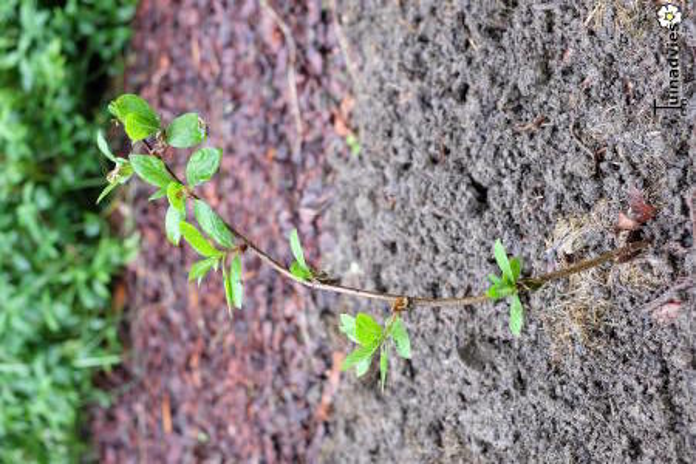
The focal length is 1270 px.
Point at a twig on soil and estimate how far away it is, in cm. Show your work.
Position in the image: (424, 300)
Opposite edges: (150, 152), (642, 249)
Apparent size = √((642 − 150)² + (249 − 152)²) = 501 px
Real size ≈ 26.2 cm
Distance from the camera = focal length × real size / apparent size = 1270 × 26.2 / 501 = 66.4 cm
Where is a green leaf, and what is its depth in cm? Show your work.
Position in the image: (235, 282)
Opposite edges: (235, 255), (238, 308)
Apparent size = √((238 − 235)² + (308 − 255)²) = 53 px
Real size ≈ 2.8 cm
Distance from the camera = focal length × real size / apparent size = 1270 × 2.8 / 53 = 67.1 cm
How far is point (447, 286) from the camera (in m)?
0.802
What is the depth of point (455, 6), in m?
0.800
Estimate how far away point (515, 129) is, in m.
0.744
